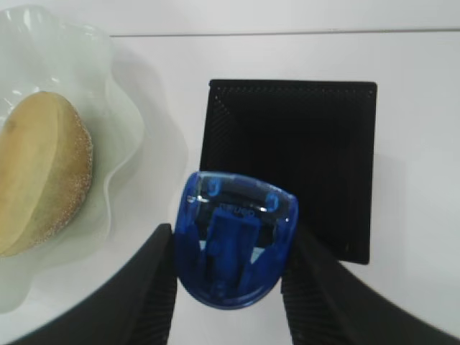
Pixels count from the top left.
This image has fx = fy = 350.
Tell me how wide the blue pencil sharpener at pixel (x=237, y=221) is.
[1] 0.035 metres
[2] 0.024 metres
[1]
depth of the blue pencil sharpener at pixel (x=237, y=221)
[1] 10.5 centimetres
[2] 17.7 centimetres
[1]
